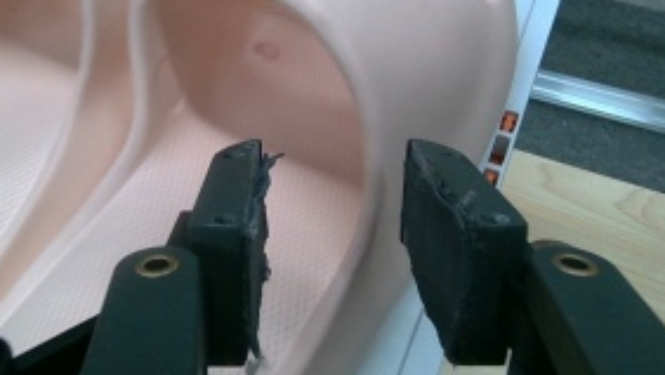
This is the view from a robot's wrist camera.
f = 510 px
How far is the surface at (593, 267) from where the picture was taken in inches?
2.9 inches
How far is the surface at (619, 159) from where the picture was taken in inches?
43.8 inches
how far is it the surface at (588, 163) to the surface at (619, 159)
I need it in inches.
2.5 inches
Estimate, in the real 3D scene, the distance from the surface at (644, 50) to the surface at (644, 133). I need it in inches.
10.0 inches
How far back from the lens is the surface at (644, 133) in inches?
44.9 inches
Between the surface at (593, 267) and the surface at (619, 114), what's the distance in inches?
49.4 inches
